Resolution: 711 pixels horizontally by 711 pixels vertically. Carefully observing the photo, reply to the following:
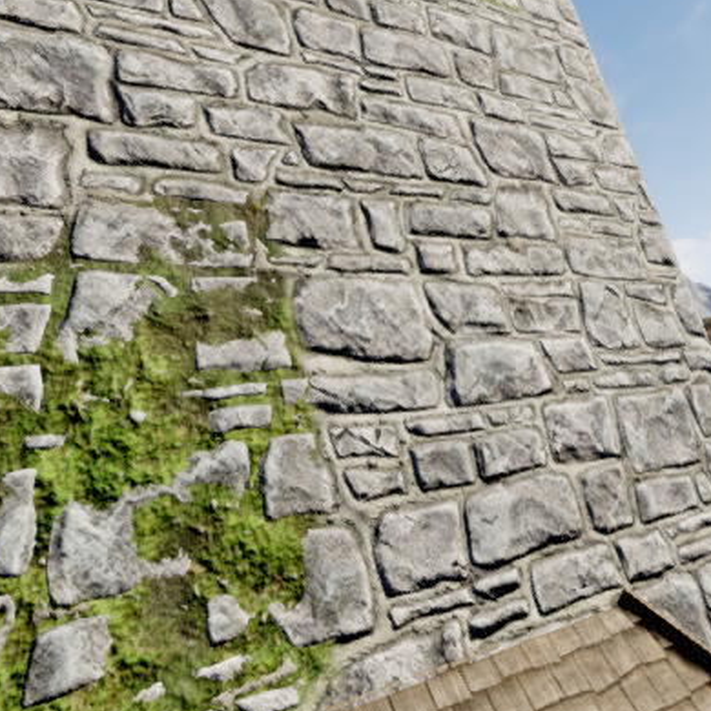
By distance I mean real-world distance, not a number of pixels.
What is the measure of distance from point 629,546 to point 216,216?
451cm

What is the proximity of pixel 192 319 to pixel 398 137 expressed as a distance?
2.86 m

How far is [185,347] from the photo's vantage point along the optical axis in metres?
4.20

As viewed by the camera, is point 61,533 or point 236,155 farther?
point 236,155

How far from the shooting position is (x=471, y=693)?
4143 mm

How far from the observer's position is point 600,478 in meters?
5.29

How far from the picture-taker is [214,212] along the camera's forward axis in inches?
181

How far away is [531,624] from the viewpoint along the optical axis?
4579 mm

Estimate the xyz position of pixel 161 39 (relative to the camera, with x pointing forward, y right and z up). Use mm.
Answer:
(4916, -1663, 2743)

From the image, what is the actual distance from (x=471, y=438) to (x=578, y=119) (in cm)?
479

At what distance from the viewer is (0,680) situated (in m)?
3.35

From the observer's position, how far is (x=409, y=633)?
13.8 ft

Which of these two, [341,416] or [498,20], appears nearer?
[341,416]

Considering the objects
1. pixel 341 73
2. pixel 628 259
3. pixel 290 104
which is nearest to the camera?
pixel 290 104

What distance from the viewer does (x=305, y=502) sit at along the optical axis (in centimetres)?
420

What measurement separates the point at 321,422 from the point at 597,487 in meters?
2.65

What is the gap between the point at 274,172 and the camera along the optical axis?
16.2 ft

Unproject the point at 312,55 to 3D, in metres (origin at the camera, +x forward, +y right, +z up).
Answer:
(5.56, -0.42, 3.01)

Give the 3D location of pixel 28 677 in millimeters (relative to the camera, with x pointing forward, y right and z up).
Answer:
(3393, -1636, -1599)

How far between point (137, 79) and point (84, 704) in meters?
4.25

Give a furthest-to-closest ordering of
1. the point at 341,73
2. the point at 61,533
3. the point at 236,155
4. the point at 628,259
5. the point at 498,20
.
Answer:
1. the point at 498,20
2. the point at 628,259
3. the point at 341,73
4. the point at 236,155
5. the point at 61,533

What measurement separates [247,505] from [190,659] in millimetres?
859

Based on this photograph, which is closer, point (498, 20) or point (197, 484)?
point (197, 484)
